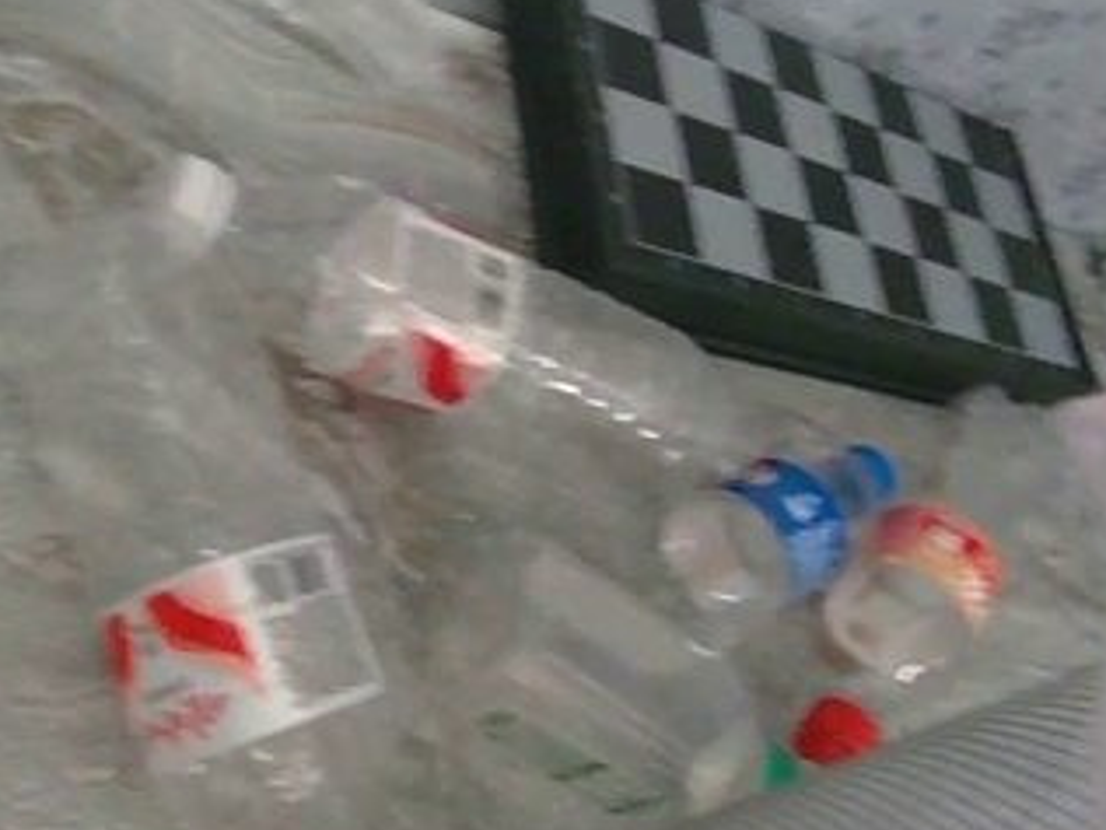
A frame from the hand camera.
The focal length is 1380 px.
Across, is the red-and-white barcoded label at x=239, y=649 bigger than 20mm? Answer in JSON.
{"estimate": true}
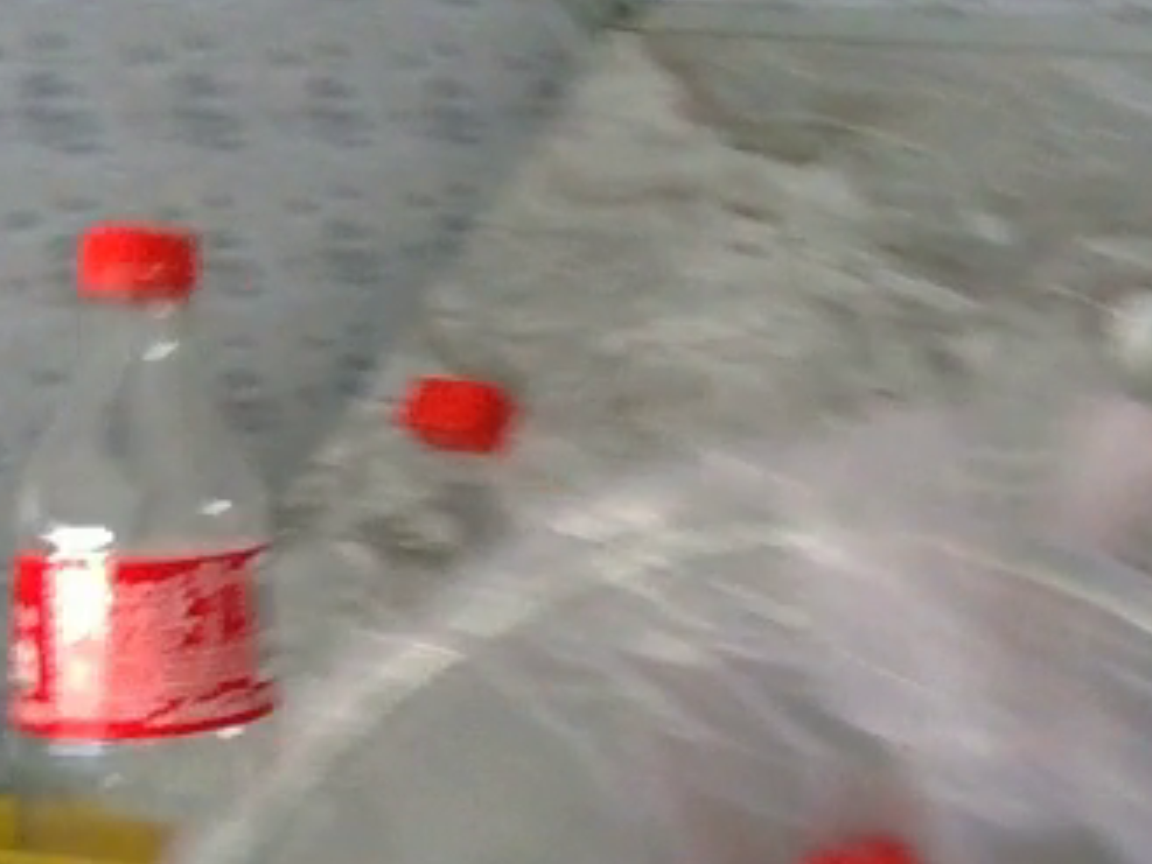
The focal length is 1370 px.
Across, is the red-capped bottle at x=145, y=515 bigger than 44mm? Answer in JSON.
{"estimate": true}
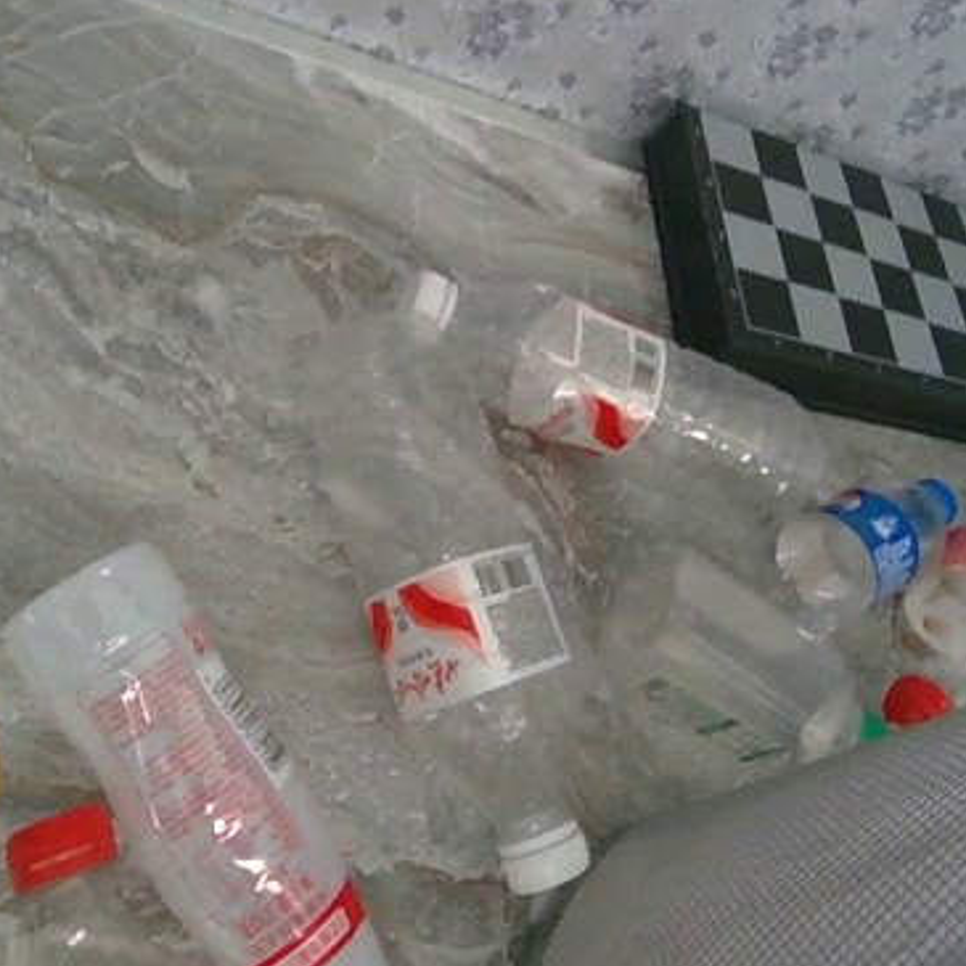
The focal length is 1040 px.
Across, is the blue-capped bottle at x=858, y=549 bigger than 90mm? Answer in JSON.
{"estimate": false}
